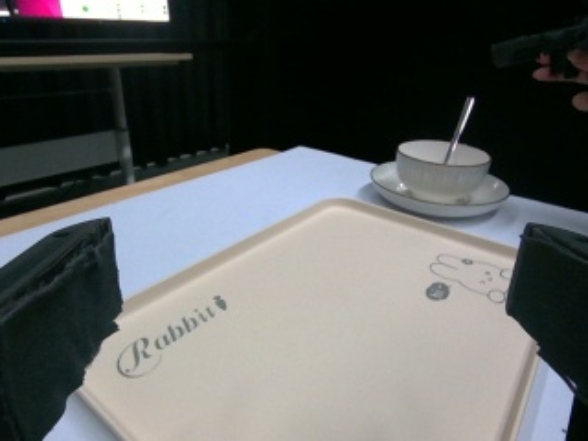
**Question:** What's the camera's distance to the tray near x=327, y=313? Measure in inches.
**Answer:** ~12.7in.

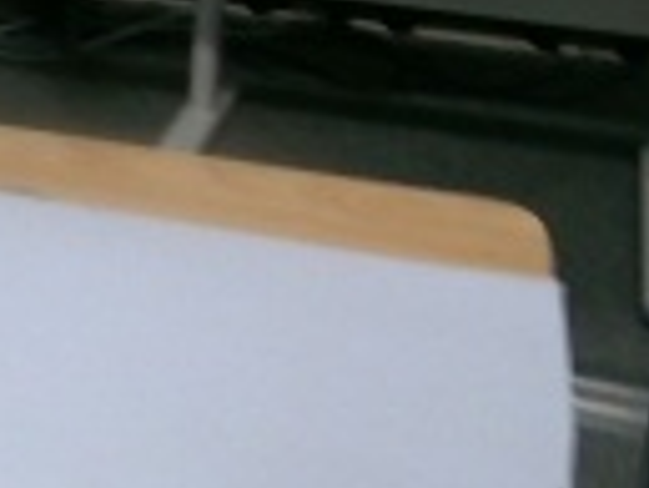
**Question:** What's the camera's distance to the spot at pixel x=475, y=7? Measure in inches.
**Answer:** ~70.7in.

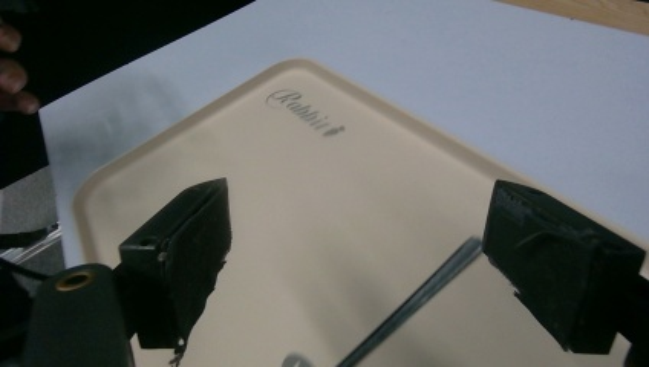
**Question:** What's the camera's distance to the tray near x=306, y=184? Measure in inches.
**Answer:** ~10.3in.

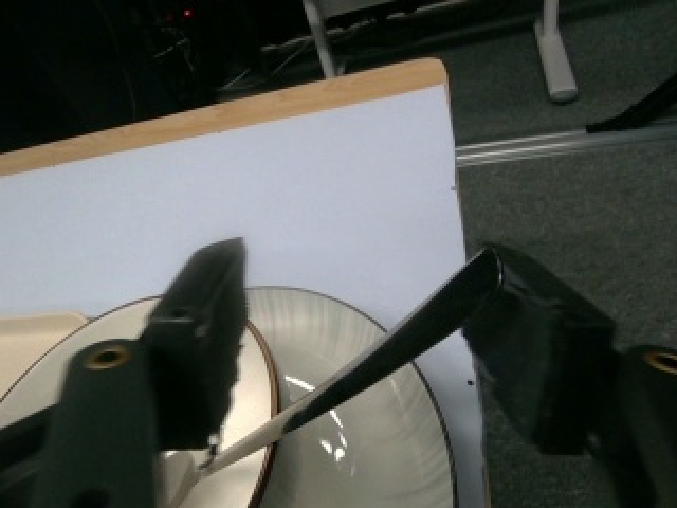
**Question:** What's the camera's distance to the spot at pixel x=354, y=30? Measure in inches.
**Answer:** ~79.5in.

